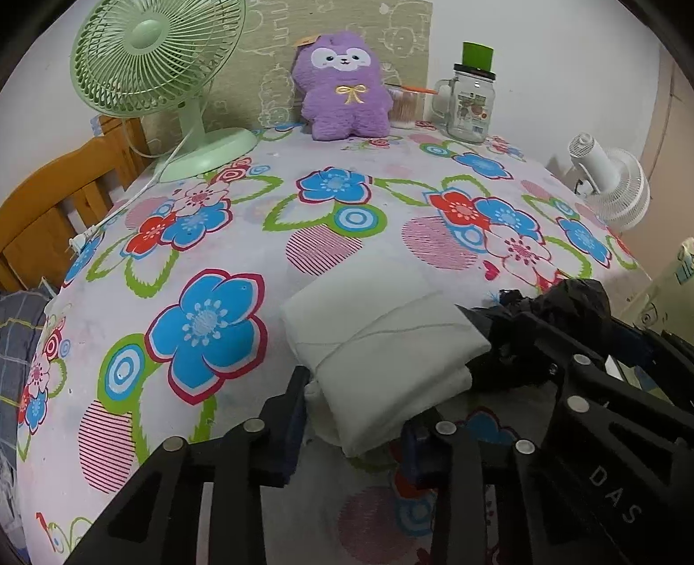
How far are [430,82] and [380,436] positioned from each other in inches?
23.47

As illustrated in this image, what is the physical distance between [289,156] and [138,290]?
0.241 m

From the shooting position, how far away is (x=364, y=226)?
210 mm

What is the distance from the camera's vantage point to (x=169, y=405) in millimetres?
112

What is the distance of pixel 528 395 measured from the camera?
11.5 cm

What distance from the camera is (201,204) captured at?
9.70 inches

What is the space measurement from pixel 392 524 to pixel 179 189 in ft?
1.211

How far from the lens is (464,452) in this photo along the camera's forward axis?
0.060 meters

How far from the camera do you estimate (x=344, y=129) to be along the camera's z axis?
350mm

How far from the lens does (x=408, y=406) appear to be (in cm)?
8.0

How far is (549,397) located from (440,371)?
0.320 feet

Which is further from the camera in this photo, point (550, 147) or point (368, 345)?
point (550, 147)

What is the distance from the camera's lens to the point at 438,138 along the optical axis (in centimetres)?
39.2

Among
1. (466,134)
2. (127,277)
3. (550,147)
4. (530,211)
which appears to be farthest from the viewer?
(550,147)

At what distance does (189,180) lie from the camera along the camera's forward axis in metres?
0.296

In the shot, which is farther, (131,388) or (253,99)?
(253,99)

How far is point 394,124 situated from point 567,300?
434 millimetres

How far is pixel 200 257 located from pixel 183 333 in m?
0.070

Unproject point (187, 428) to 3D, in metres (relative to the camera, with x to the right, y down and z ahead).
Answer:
(-0.080, 0.071, 0.105)

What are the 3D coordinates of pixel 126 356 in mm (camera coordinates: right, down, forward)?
(-142, 44, 129)

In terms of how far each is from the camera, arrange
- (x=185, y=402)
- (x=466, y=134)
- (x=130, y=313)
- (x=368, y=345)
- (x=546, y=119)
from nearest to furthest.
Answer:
(x=368, y=345), (x=185, y=402), (x=130, y=313), (x=466, y=134), (x=546, y=119)

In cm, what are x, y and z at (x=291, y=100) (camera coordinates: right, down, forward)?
(-10.1, -34.0, 41.8)

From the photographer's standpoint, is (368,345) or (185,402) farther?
(185,402)
